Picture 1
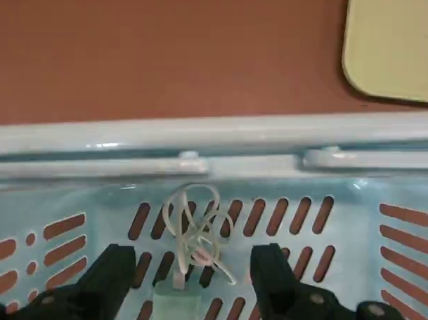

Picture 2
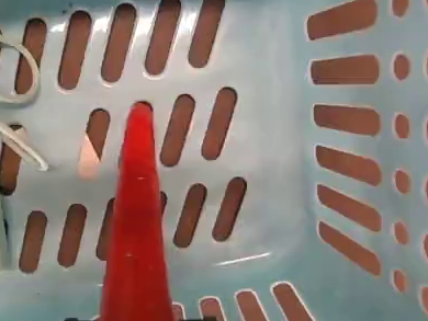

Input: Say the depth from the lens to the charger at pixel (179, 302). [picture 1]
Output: Approximately 230 millimetres.
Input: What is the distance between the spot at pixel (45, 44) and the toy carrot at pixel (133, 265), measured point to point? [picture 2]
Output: roughly 130 millimetres
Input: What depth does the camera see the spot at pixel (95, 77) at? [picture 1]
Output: Maybe 254 millimetres.
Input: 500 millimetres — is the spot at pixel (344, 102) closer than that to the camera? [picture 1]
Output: yes
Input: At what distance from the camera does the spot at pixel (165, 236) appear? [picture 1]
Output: Approximately 257 millimetres.
